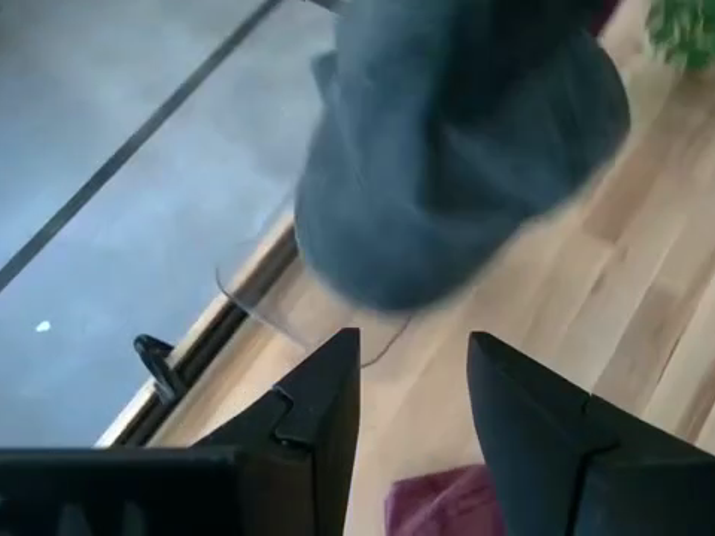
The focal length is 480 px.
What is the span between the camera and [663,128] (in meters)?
0.521

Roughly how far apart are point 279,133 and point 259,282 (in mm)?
1340

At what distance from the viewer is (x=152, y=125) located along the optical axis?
6.203 ft

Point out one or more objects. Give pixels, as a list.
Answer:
- grey hat [452,149]

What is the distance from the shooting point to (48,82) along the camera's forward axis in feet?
6.967

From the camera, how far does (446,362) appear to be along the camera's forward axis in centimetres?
46.2

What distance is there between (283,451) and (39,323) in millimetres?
1857

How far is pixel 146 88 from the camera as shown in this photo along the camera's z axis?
2.005m

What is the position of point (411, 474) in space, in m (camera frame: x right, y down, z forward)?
(0.049, 0.185, 0.427)

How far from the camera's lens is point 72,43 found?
7.258 feet

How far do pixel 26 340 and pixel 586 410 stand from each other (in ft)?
6.159

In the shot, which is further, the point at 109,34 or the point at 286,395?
the point at 109,34

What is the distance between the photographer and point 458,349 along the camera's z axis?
1.526 feet

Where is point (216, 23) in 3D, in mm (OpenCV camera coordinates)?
(-604, -1055, 2107)

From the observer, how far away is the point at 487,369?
3.55 inches

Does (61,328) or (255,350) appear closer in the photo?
(255,350)

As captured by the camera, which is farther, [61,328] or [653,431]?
[61,328]

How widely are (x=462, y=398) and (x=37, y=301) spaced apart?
1662mm
